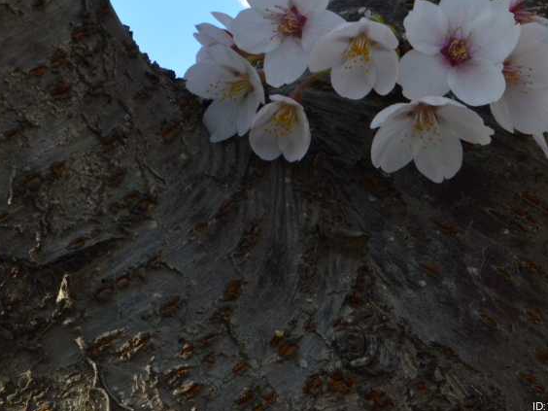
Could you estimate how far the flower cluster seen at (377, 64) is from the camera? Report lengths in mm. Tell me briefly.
It's 288 millimetres away.

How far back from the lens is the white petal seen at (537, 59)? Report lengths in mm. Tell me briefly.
Roughly 283 millimetres.

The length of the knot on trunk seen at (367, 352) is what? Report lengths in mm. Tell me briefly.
17 millimetres end to end.

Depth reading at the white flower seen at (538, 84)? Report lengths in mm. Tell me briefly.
About 281 millimetres from the camera.

